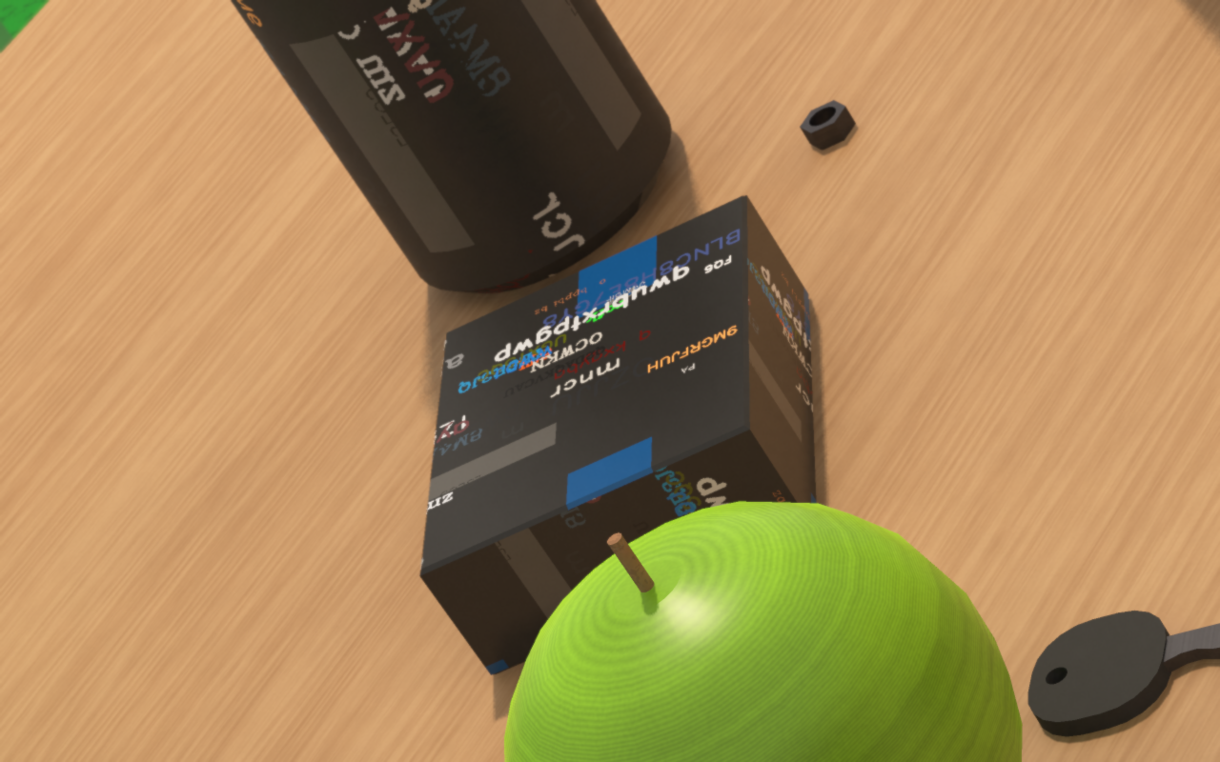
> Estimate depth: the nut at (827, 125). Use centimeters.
About 83.4 centimeters from the camera.
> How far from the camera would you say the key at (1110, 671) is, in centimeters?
64.2 centimeters.
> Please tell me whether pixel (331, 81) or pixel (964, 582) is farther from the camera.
The more distant is pixel (331, 81).
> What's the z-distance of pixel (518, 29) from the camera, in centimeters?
I'd estimate 82.7 centimeters.
